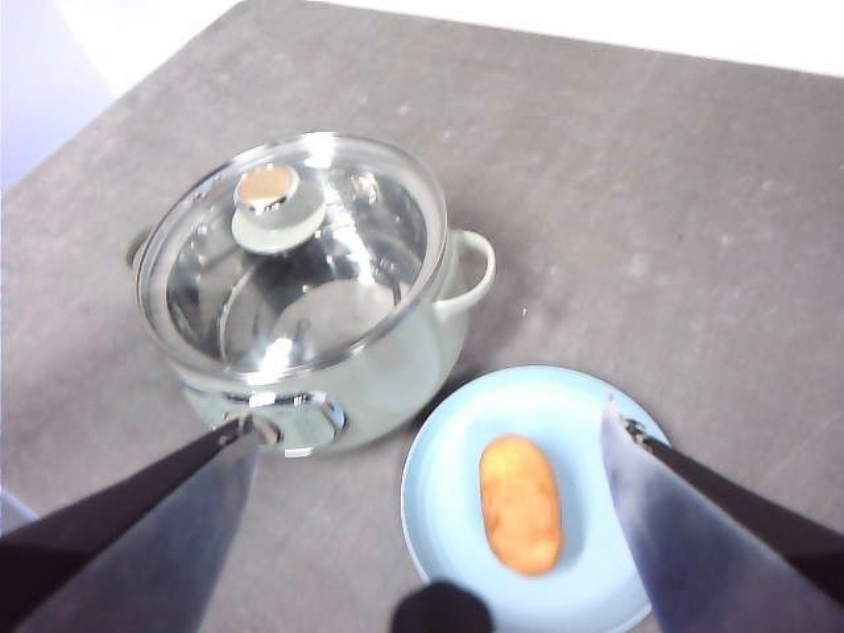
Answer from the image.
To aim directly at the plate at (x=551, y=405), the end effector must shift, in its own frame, down.
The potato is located 28 cm from the end effector's fingertips.
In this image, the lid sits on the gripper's left.
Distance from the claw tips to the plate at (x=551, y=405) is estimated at 36 cm.
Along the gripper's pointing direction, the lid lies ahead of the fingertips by 29 cm.
